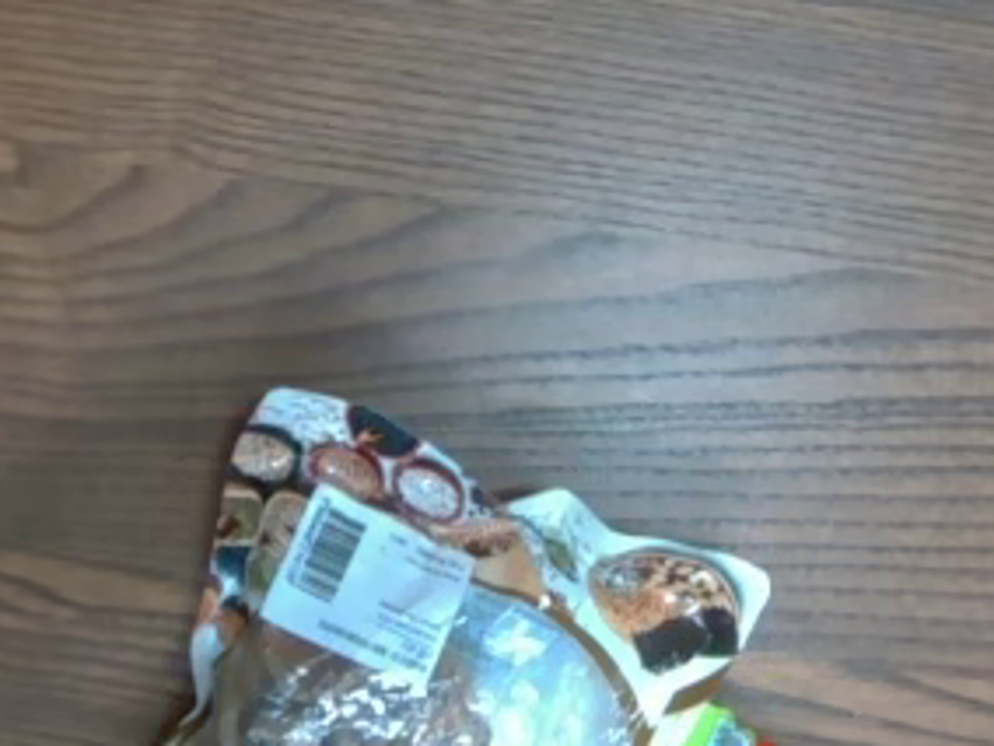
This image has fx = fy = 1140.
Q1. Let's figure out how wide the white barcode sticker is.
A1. About 4.8 cm, judging by the image.

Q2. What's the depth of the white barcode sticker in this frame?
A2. It's roughly 30.5 cm from the lens.

